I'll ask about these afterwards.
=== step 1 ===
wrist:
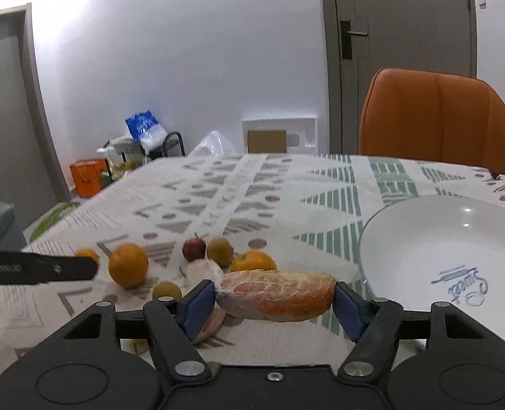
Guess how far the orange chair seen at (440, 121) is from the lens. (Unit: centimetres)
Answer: 61.3 centimeters.
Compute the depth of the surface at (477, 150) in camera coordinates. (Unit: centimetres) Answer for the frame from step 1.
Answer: 57.9 centimeters.
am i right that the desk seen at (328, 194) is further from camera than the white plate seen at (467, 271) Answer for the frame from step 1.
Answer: Yes.
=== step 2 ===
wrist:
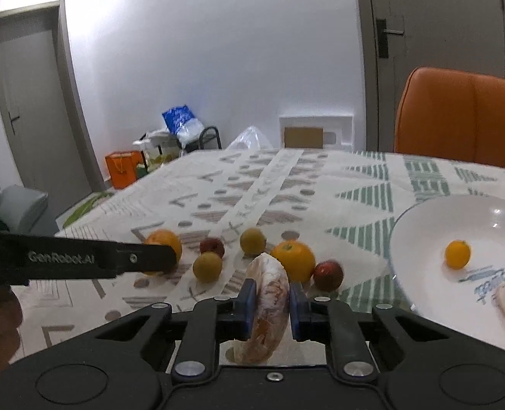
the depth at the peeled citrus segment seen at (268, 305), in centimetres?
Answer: 11.6 centimeters.
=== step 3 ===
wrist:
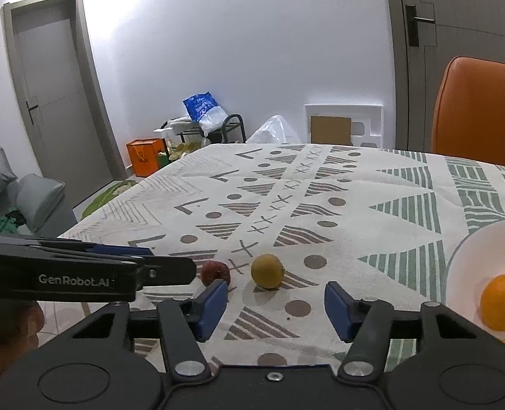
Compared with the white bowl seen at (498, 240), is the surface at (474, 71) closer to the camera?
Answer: No.
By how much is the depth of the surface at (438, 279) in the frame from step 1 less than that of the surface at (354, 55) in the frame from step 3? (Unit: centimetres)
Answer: 114.2 centimeters.
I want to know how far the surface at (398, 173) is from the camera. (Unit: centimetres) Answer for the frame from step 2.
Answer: 37.3 centimeters.
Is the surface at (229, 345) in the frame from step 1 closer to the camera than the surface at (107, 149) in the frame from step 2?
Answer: Yes.
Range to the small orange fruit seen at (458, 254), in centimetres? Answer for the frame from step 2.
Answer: 19.3 centimeters.
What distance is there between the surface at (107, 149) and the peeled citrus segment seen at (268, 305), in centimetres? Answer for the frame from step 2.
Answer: 294.9 centimeters.
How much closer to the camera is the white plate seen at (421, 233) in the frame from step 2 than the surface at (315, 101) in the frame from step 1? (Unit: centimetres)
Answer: 134.9 centimeters.
